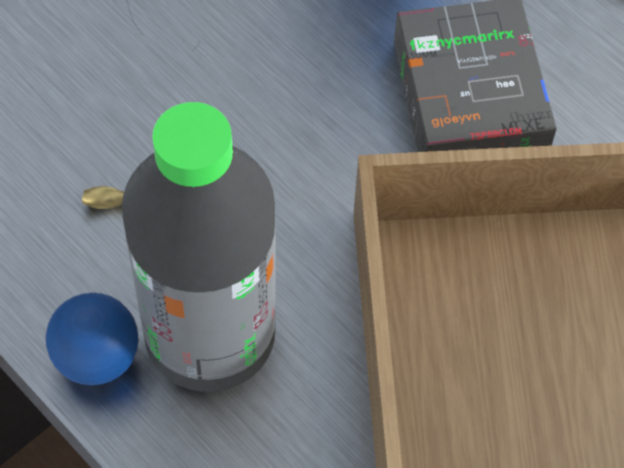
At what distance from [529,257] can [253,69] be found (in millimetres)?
177

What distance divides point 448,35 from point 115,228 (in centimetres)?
19.5

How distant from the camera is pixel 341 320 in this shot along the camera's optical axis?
772 millimetres

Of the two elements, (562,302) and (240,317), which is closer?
(240,317)

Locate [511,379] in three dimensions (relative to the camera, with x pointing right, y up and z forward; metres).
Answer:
(0.094, -0.069, 0.755)

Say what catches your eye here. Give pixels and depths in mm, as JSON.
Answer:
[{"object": "bottle", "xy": [202, 252], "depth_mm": 637}]

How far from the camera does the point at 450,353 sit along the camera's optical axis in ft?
2.497

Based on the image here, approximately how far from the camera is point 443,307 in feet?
2.534

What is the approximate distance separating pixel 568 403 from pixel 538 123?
0.141 m

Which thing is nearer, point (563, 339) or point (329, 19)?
point (563, 339)

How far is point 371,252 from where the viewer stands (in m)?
0.725

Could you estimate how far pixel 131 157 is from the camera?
812mm

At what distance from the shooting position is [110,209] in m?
0.798

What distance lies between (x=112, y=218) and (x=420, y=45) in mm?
179

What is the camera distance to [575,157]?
0.751 meters

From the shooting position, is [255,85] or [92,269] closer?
[92,269]

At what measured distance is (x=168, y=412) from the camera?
748 millimetres

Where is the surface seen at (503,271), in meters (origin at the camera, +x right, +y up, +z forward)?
(0.094, -0.018, 0.782)
